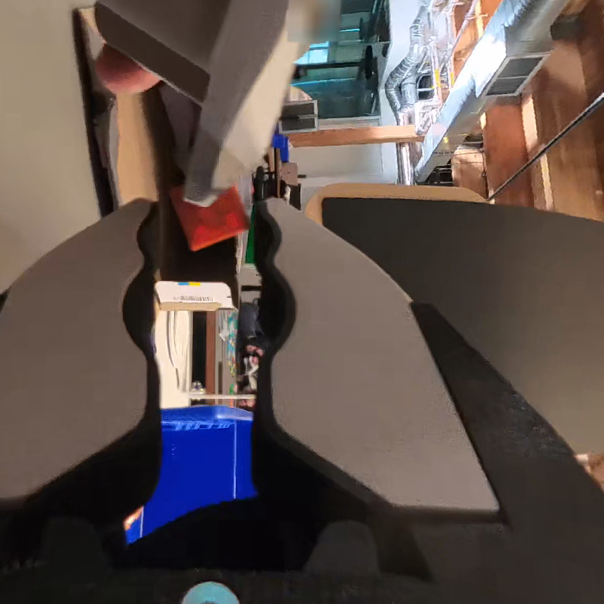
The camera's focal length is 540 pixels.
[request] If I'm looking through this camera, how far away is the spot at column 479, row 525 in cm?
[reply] 7.0 cm
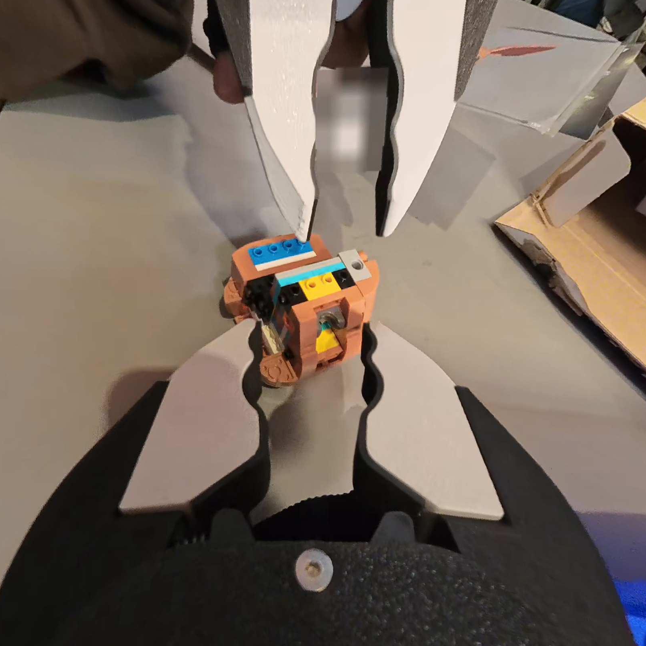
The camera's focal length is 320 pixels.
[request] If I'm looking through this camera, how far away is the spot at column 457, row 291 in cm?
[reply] 23.7 cm
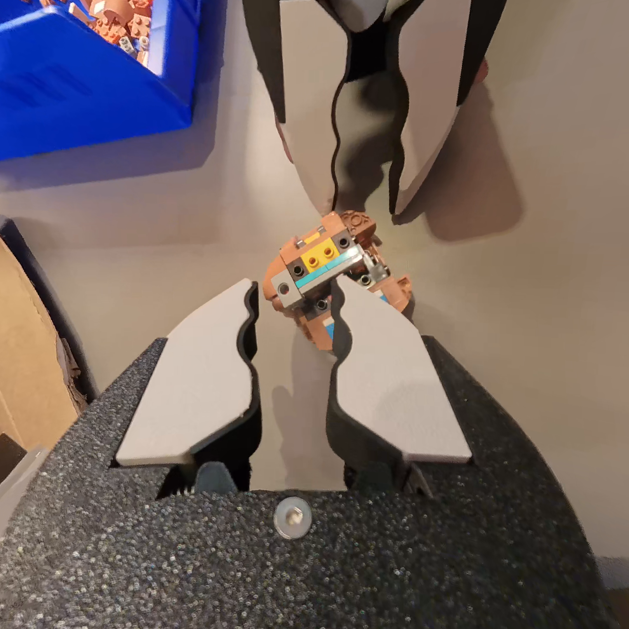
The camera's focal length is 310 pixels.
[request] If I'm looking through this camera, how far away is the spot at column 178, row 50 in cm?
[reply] 19.1 cm
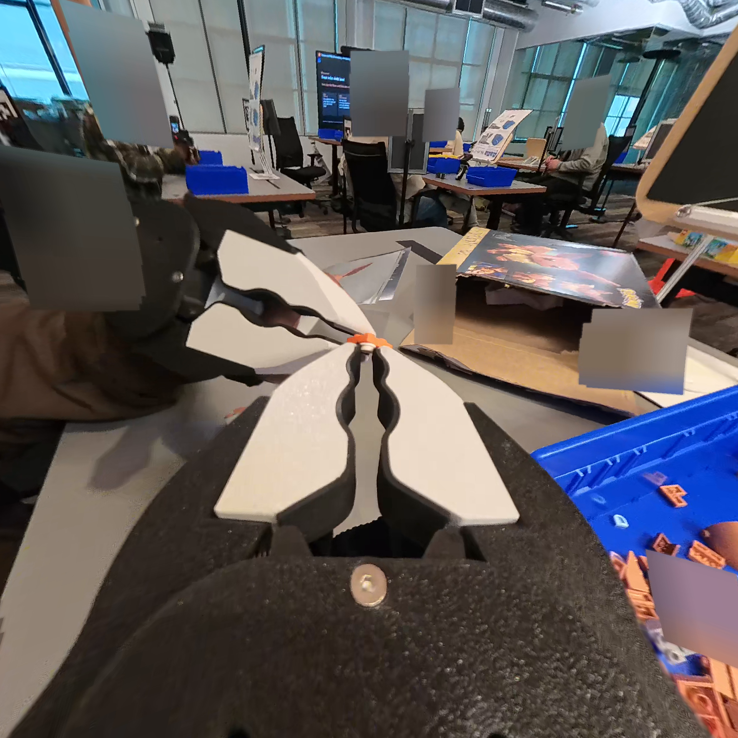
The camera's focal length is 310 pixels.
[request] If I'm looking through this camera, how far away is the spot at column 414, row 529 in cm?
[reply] 7.2 cm
